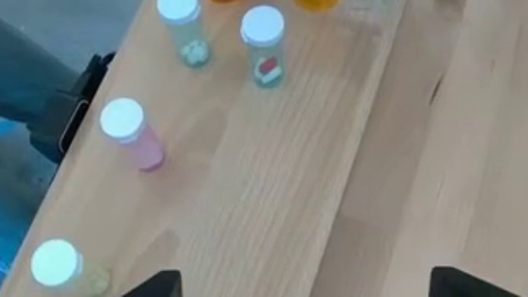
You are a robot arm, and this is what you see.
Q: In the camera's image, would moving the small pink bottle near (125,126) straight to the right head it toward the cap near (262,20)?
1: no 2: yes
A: 2
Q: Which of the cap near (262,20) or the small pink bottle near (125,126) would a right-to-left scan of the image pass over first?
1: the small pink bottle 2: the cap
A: 2
